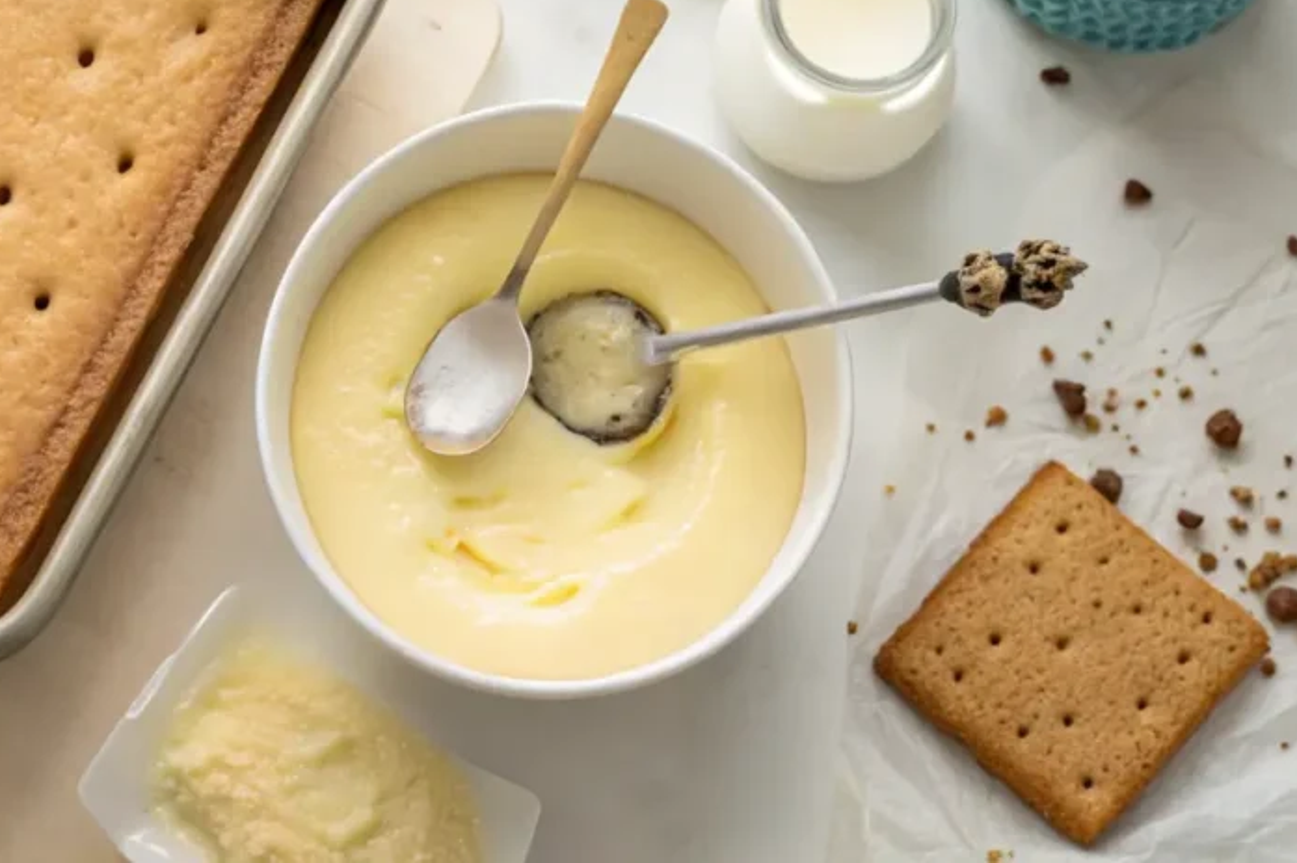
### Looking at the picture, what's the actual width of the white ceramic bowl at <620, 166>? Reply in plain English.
The white ceramic bowl at <620, 166> is approximately 13.9 cm in width.

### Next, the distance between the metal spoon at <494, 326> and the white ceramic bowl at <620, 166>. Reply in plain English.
The real-world distance between the metal spoon at <494, 326> and the white ceramic bowl at <620, 166> is approximately 5.1 cm.

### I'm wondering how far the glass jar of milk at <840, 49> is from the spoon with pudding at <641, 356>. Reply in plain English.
The spoon with pudding at <641, 356> and the glass jar of milk at <840, 49> sit about 11.0 cm from each other.

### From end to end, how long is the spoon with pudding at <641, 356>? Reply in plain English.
From one end to the other, the spoon with pudding at <641, 356> is roughly 13.7 cm.

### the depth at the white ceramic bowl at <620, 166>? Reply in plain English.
Along the camera's viewing axis, the white ceramic bowl at <620, 166> is 68.1 cm out.

